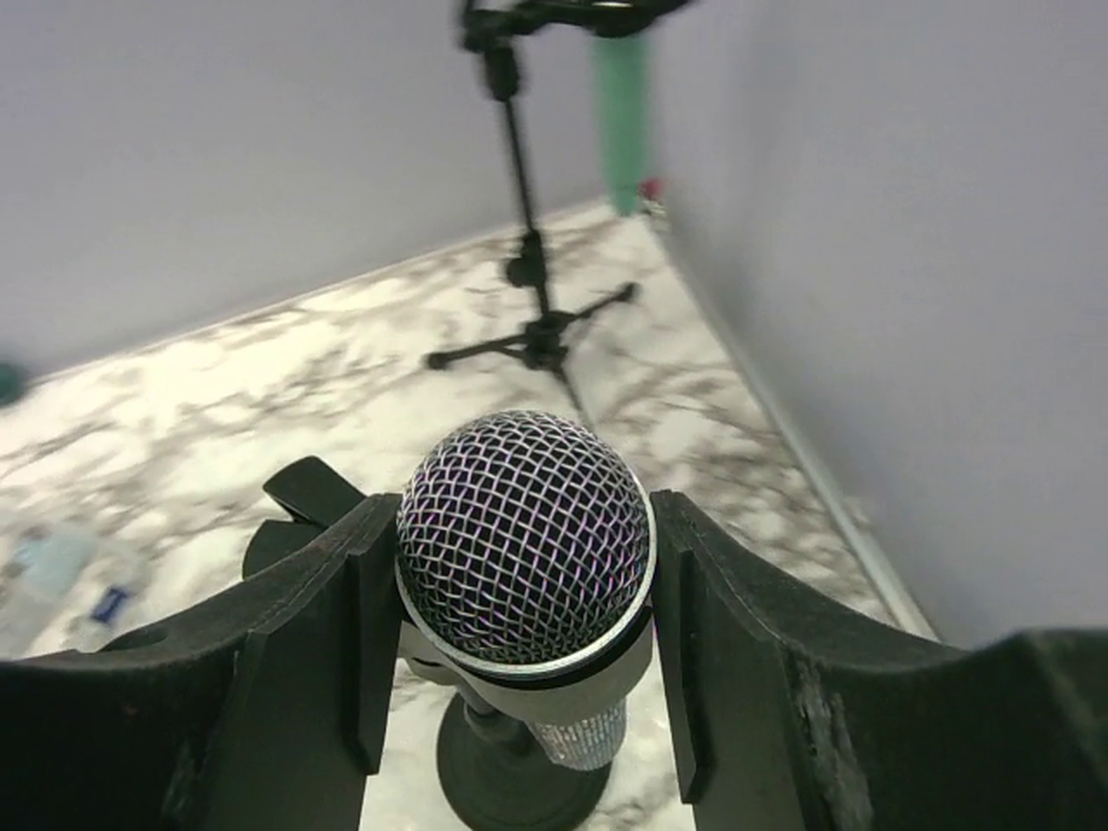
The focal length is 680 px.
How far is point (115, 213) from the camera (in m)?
0.54
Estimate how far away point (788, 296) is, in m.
0.53
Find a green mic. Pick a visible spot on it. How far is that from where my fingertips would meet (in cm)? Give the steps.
Where the fingertips would meet: pixel (530, 509), depth: about 14.9 cm
Green mic: pixel (620, 85), depth: about 39.4 cm
Ahead = object depth - fingertip depth = 39.4 - 14.9 = 24.5 cm
Right of the fingertips: about 4.2 cm
Down from the fingertips: about -21.4 cm
Distance = sqrt(ahead^2 + right^2 + down^2) = sqrt(24.5^2 + 4.2^2 + (-21.4)^2) = 32.8 cm
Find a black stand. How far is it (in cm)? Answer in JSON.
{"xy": [541, 347], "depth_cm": 51.7}
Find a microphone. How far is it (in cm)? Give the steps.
Location: (525, 523)
Opposite edges: (400, 591), (648, 591)
Apparent size = 648 - 400 = 248 px
Actual size: about 4.3 cm
Depth = focal length * actual size / apparent size = 680 * 4.3 / 248 = 11.8 cm
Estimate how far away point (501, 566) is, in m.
0.11
